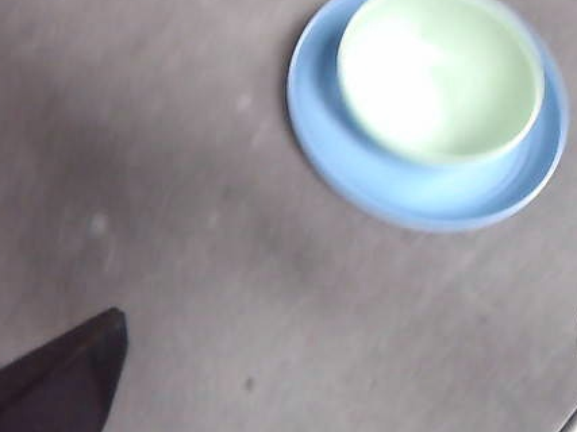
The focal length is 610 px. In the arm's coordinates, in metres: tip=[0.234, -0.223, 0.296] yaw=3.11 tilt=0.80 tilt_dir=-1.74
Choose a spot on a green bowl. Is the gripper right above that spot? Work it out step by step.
Green bowl: at (441, 72)
Going straight down, the gripper lands at: (297, 415)
Gap right in the picture ≈ 0.098 m
Gap up in the picture ≈ 0.241 m
Picture right, in the arm's axes = (cos(yaw), sin(yaw)) = (cos(3.11), sin(3.11)) = (-1.000, 0.032)
Picture up, in the arm's axes = (-sin(yaw), cos(yaw)) = (-0.032, -1.000)
Move = gap right * picture right + gap up * picture up = 0.098 * (-1.000, 0.032) + 0.241 * (-0.032, -1.000) = (-0.106, -0.238) m
Goal = tip + move = (0.234, -0.223) + (-0.106, -0.238) = (0.128, -0.461) m
Distance to move = sqrt((-0.106)^2 + (-0.238)^2) = 0.261 m
Lined up (within 0.02 m)? 0.261 >= 0.02, so no
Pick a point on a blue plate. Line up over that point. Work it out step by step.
Blue plate: at (422, 197)
Going straight down, the gripper lands at: (297, 415)
Gap right in the picture ≈ 0.082 m
Gap up in the picture ≈ 0.141 m
Picture right, in the arm's axes = (cos(yaw), sin(yaw)) = (cos(3.11), sin(3.11)) = (-1.000, 0.032)
Picture up, in the arm's axes = (-sin(yaw), cos(yaw)) = (-0.032, -1.000)
Move = gap right * picture right + gap up * picture up = 0.082 * (-1.000, 0.032) + 0.141 * (-0.032, -1.000) = (-0.087, -0.138) m
Goal = tip + move = (0.234, -0.223) + (-0.087, -0.138) = (0.147, -0.361) m
Distance to move = sqrt((-0.087)^2 + (-0.138)^2) = 0.163 m
Lined up before moving (within 0.02 m)? 0.163 >= 0.02, so no
